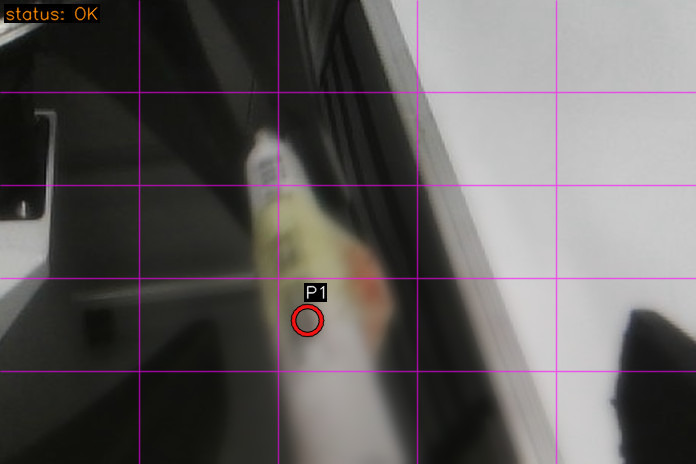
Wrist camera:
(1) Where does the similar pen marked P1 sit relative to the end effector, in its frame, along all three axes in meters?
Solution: Left: 0.020 metres, up: 0.008 metres and forward: 0.001 metres.
